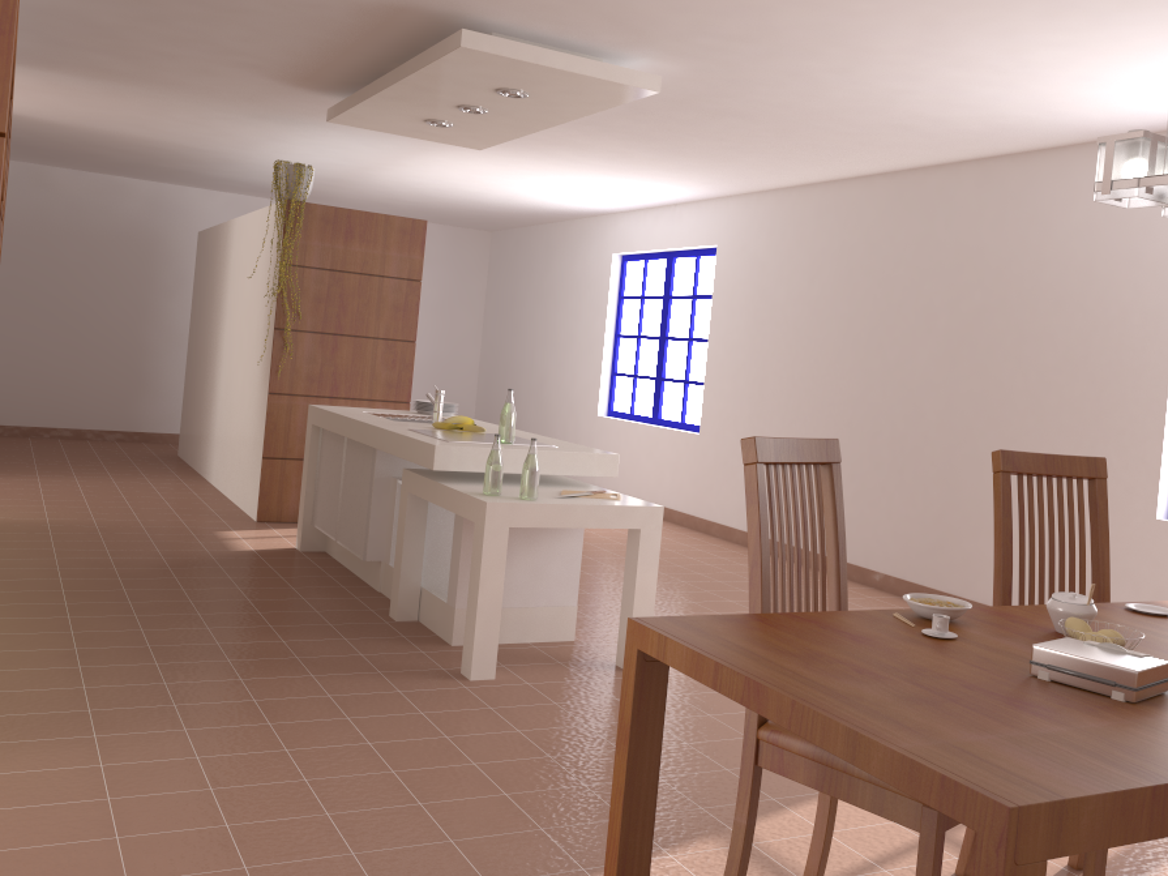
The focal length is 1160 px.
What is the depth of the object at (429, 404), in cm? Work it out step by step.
Endpoints: (411, 405), (458, 405)
Real size ≈ 26.7 cm
Size in the image = 458 - 411 = 47 px
Distance from the camera = focal length · real size / size in the image = 1160 · 26.7 / 47 = 659.0 cm
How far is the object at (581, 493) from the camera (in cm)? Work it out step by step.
Endpoints: (559, 494), (608, 493)
Real size ≈ 19.4 cm
Size in the image = √((608 - 559)² + (494 - 493)²) = 49 px
Distance from the camera = focal length · real size / size in the image = 1160 · 19.4 / 49 = 459.3 cm
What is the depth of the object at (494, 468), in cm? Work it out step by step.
Endpoints: (498, 433), (493, 496)
Real size ≈ 23.8 cm
Size in the image = √((498 - 493)² + (496 - 433)²) = 63 px
Distance from the camera = focal length · real size / size in the image = 1160 · 23.8 / 63 = 438.2 cm
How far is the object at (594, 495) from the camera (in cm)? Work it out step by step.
Endpoints: (561, 492), (621, 495)
Real size ≈ 24.2 cm
Size in the image = √((621 - 561)² + (495 - 492)²) = 60 px
Distance from the camera = focal length · real size / size in the image = 1160 · 24.2 / 60 = 467.9 cm
